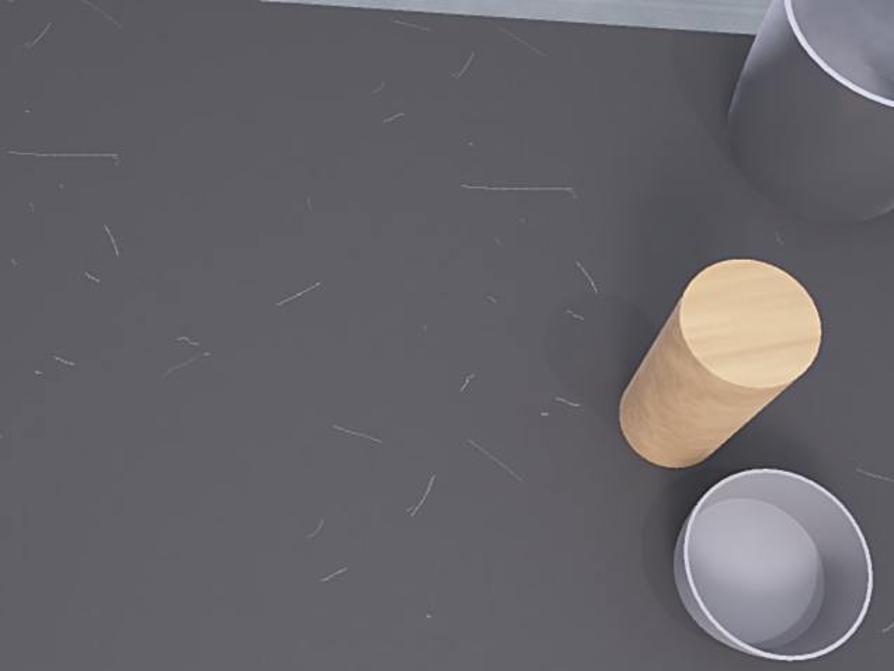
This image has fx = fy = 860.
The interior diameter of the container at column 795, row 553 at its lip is 5.4 cm.
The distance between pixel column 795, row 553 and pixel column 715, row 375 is 10.0 cm.
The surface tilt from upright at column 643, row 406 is 0 deg.
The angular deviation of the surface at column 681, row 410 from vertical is 0 deg.
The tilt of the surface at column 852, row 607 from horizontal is 85 deg.
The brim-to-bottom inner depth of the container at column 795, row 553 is 2.5 cm.
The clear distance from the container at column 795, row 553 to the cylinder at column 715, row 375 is 1.1 cm.
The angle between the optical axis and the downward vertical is 22 deg.
